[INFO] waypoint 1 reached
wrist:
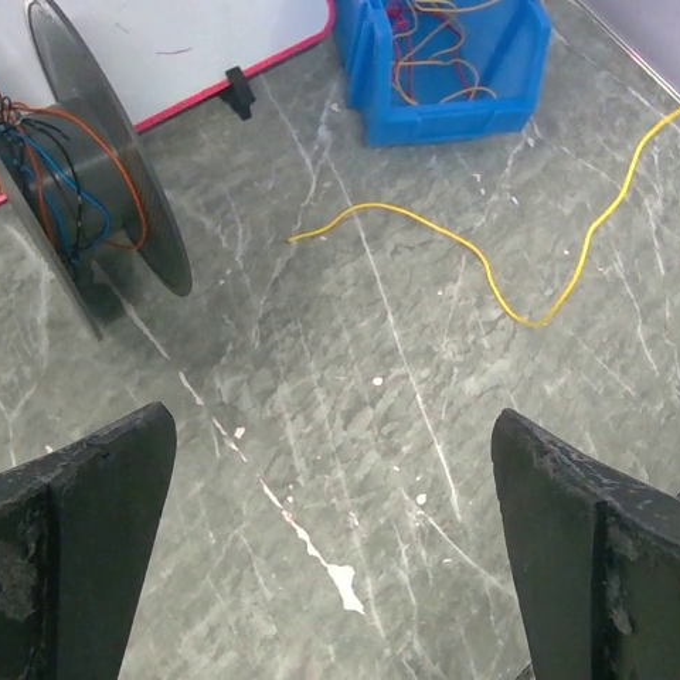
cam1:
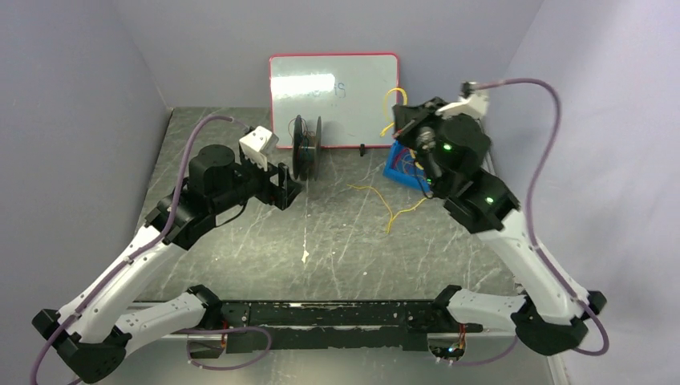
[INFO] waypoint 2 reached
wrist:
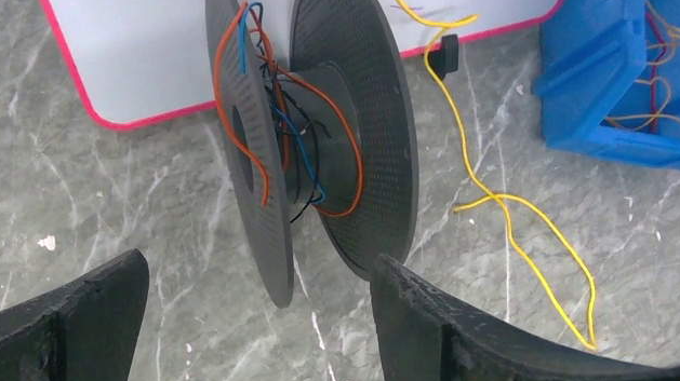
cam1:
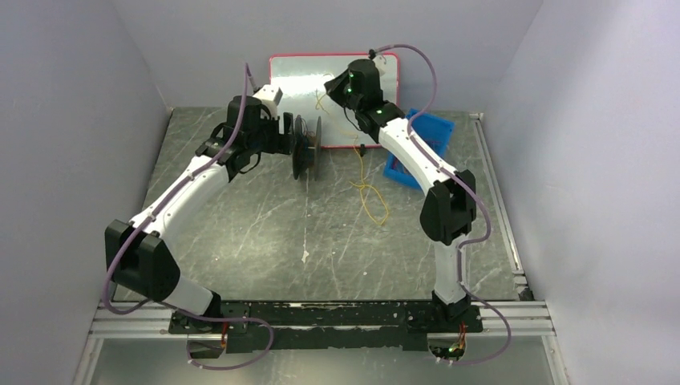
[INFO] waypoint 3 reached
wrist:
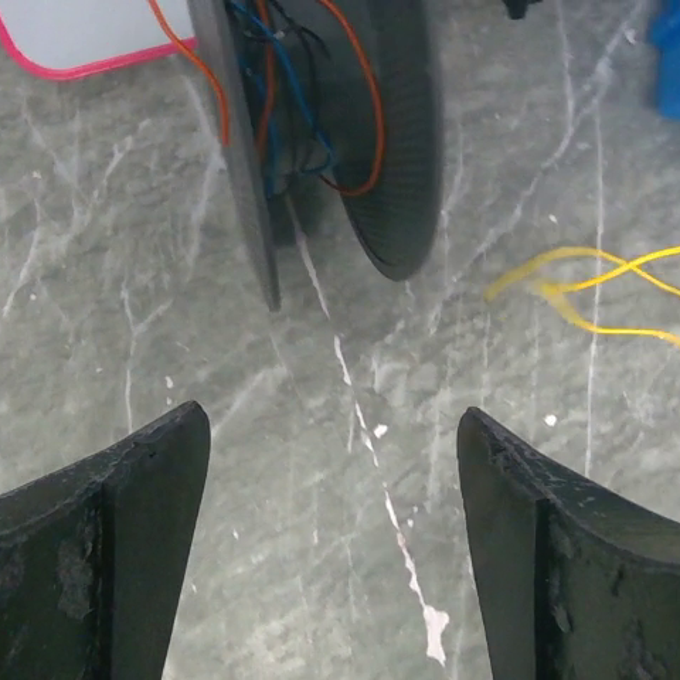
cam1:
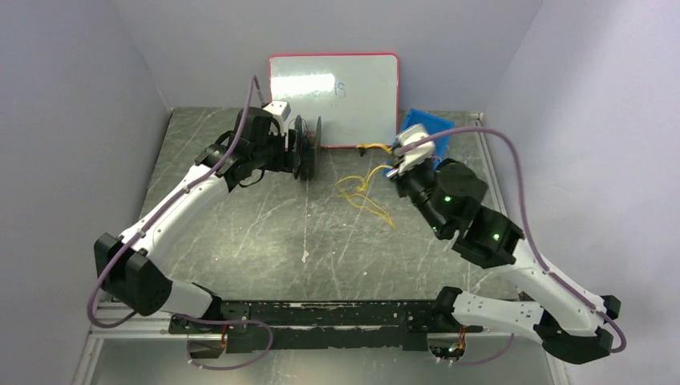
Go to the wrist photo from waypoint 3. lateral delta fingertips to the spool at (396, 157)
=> 2.0 centimeters to the right
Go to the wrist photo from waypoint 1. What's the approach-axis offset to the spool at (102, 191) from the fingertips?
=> About 21.7 centimeters
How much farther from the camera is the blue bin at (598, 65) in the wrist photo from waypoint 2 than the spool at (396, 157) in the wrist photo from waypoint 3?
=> 11.5 centimeters
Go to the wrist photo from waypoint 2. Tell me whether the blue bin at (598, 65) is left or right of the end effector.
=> Right
